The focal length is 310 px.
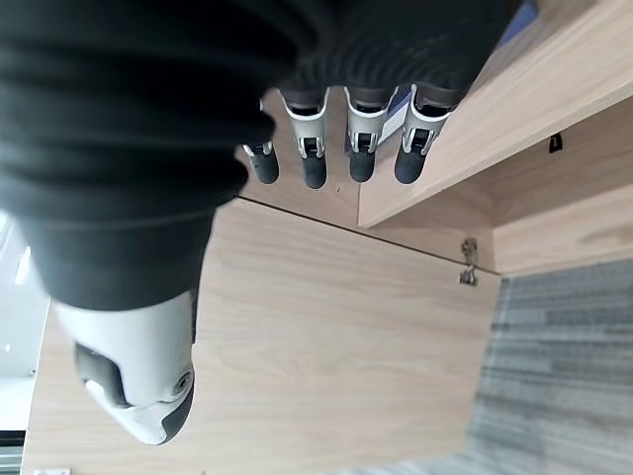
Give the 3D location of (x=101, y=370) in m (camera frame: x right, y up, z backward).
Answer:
(-0.033, -0.020, -0.053)

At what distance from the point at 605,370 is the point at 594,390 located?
41mm

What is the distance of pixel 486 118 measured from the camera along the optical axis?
342 millimetres

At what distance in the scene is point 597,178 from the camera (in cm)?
55.2

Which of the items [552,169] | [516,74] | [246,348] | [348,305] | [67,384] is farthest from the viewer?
[552,169]

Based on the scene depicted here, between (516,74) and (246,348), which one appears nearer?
(516,74)

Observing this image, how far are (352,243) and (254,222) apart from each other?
17.1 cm

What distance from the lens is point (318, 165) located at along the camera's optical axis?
170mm

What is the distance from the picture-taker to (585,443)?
21.46 inches

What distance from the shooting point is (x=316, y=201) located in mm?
492

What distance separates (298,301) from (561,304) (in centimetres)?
54.1

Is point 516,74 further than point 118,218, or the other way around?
point 516,74

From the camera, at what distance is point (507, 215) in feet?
2.254

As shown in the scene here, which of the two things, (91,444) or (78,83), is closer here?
(78,83)

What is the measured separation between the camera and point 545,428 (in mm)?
602

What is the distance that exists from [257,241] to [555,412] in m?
0.655

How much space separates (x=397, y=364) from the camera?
1.903 ft

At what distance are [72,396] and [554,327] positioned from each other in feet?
2.675

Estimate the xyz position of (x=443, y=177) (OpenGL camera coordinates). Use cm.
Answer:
(17.4, 9.0, -38.2)

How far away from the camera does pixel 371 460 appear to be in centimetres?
57.3

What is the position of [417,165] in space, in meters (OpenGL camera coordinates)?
(0.061, 0.044, -0.162)

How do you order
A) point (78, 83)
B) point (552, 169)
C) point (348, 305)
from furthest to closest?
point (552, 169) > point (348, 305) > point (78, 83)

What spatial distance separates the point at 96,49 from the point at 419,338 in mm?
646
